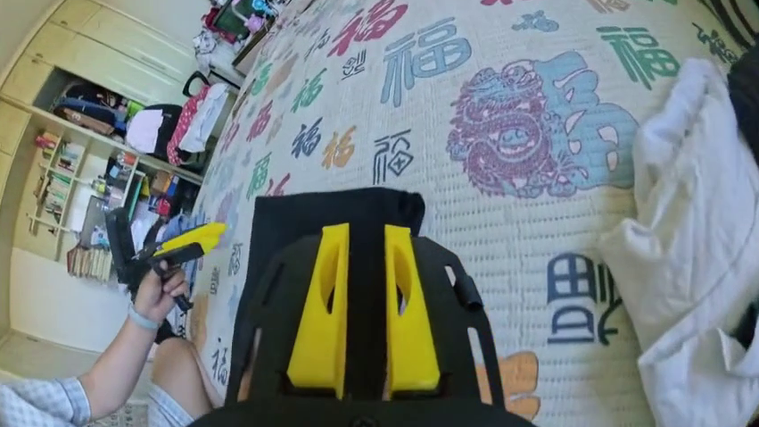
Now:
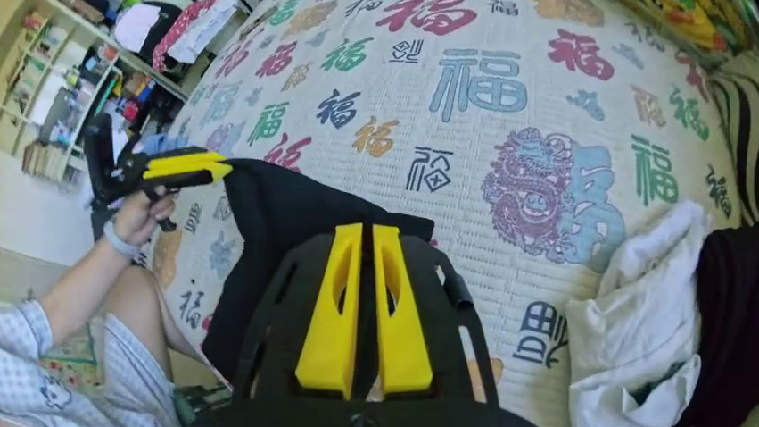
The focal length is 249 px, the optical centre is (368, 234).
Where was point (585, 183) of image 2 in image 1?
[565, 94]
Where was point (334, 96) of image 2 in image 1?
[302, 130]
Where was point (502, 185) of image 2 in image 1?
[469, 136]
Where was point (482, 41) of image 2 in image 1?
[417, 23]
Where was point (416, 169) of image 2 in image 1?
[378, 161]
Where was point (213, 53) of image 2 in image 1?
[216, 136]
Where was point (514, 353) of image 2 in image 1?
[548, 337]
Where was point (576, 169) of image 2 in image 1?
[548, 85]
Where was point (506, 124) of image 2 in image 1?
[456, 79]
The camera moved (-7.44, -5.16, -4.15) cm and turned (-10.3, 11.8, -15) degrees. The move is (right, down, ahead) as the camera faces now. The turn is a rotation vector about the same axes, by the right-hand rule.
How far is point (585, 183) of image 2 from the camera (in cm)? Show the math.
In image 1: (565, 94)
Lens distortion: too large to triangulate
Estimated depth ~ 21.8 cm
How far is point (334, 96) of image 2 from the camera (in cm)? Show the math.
In image 1: (302, 130)
Lens distortion: too large to triangulate
Estimated depth ~ 38.4 cm
